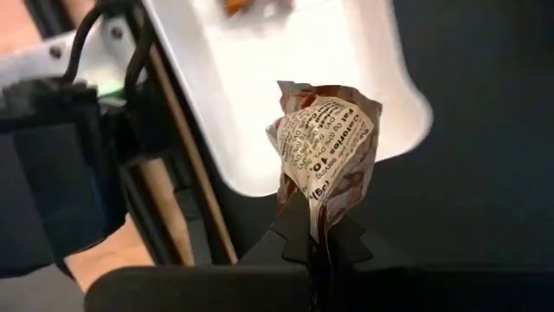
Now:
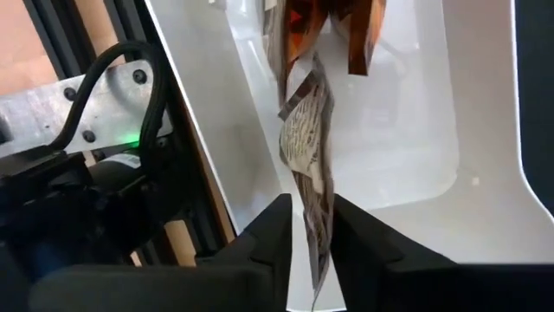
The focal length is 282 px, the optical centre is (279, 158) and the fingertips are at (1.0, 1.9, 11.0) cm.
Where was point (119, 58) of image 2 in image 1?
[98, 17]
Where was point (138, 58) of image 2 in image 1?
[114, 17]
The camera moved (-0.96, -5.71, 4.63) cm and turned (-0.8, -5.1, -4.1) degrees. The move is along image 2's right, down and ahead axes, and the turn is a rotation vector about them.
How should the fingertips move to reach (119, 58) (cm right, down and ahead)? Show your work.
Match in image 1: (98, 17)
Lens distortion: small
Corrected for the turn = (98, 17) rotated by (0.8, 5.1, 4.1) degrees = (140, 8)
Parallax in y = 8 - 58 = -50 px
Pixels from centre = 8 - 158 = -150 px
Depth = (focal length · move down - pixels from centre · move ahead) / parallax = (282 · (-5.71) - (-150) · 4.63) / (-50) = (-1610.22 - (-694.5)) / (-50) = -915.72 / (-50) = 18.3 cm
Right of the camera ≈ -10.6 cm
Down from the camera ≈ -6.6 cm
From the fingertips = (right, down, depth) - fingertips = (-10.6, -6.6, 18.3) - (1.0, 1.9, 11.0) = (-11.6, -8.5, 7.3) cm
Would the fingertips close on that exact spot? no
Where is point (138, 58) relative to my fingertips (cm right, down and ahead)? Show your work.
Match in image 1: (114, 17)
Lens distortion: small
Corrected for the turn = (114, 17) rotated by (0.8, 5.1, 4.1) degrees = (155, 8)
Parallax in y = 8 - 58 = -50 px
Pixels from centre = 8 - 158 = -150 px
Depth = (focal length · move down - pixels from centre · move ahead) / parallax = (282 · (-5.71) - (-150) · 4.63) / (-50) = (-1610.22 - (-694.5)) / (-50) = -915.72 / (-50) = 18.3 cm
Right of the camera ≈ -9.3 cm
Down from the camera ≈ -6.6 cm
From the fingertips = (right, down, depth) - fingertips = (-9.3, -6.6, 18.3) - (1.0, 1.9, 11.0) = (-10.3, -8.5, 7.3) cm
Would the fingertips close on that exact spot? no
